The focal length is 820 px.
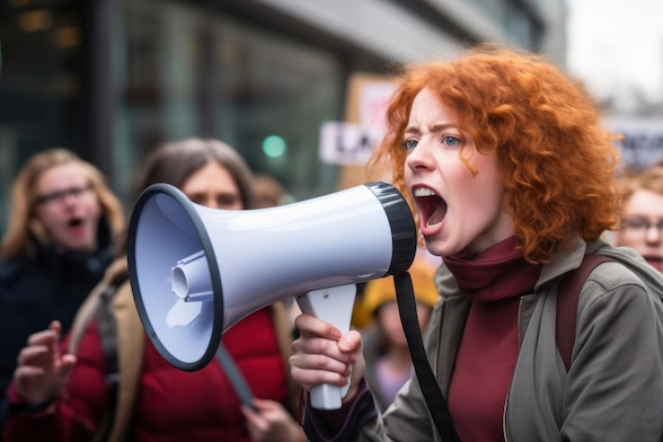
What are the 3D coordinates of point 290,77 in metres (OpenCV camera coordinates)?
(-0.64, -2.22, 12.73)

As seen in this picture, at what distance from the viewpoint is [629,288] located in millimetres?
1503

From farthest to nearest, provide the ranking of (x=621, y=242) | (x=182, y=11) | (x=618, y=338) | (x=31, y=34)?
(x=182, y=11) > (x=31, y=34) > (x=621, y=242) > (x=618, y=338)

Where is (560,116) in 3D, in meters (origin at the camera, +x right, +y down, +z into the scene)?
(0.46, -0.21, 1.67)

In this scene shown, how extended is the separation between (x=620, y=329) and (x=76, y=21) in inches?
292

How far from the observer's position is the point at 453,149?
167cm

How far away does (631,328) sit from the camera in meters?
1.49

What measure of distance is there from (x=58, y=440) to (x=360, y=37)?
12.4 metres

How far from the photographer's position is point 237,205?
8.88 ft

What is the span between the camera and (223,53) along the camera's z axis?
35.0 ft

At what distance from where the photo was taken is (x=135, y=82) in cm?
875

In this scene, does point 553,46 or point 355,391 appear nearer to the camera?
point 355,391

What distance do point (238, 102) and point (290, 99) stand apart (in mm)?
1881

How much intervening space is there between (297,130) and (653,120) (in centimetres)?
761

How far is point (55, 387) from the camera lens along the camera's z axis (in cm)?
227

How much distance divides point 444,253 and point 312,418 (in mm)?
433

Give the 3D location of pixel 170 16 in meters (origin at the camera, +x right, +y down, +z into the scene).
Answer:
(-1.84, -2.34, 9.43)

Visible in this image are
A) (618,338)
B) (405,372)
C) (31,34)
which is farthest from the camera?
(31,34)

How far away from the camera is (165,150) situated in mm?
2785

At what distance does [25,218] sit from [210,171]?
1304mm

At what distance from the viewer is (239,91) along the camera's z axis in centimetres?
1121

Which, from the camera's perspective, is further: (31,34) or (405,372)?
(31,34)
